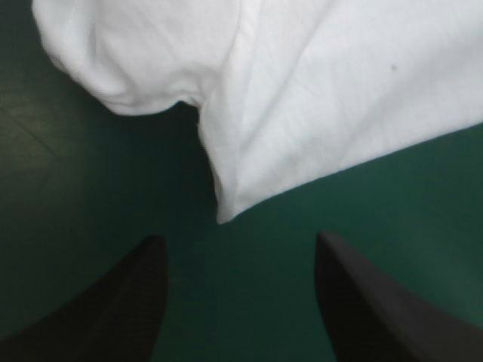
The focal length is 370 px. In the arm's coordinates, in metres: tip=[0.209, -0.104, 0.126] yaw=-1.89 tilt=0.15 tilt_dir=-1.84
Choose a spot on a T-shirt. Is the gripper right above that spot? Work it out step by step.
T-shirt: pixel (339, 97)
Spot straight below the gripper: (226, 203)
Offset right in the image ≈ 0.051 m
Offset up in the image ≈ 0.041 m
Image right, in the arm's axes = (cos(yaw), sin(yaw)) = (cos(-1.89), sin(-1.89)) = (-0.314, -0.949)
Image up, in the arm's axes = (-sin(yaw), cos(yaw)) = (0.949, -0.314)
Move = offset right * image right + offset up * image up = 0.051 * (-0.314, -0.949) + 0.041 * (0.949, -0.314) = (0.023, -0.061) m
Target = tip + move = (0.209, -0.104) + (0.023, -0.061) = (0.232, -0.165) m
Distance to move = sqrt(0.023^2 + (-0.061)^2) = 0.065 m
Lined up (within 0.02 m)? 0.065 >= 0.02, so no
